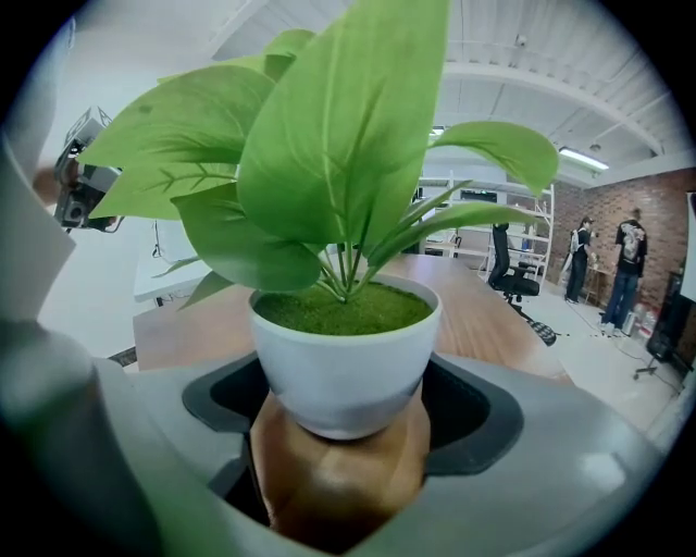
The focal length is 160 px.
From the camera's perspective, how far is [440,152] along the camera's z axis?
104.92 inches

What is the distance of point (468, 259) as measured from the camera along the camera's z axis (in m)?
3.496

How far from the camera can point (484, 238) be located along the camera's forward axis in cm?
336.9

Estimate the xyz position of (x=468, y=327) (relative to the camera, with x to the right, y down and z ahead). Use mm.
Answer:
(165, 72, 186)

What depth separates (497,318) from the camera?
0.198 metres

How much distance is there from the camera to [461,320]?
0.677 ft

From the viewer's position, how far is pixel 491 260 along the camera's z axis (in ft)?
7.523

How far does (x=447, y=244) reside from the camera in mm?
1847

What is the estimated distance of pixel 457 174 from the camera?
10.096 feet
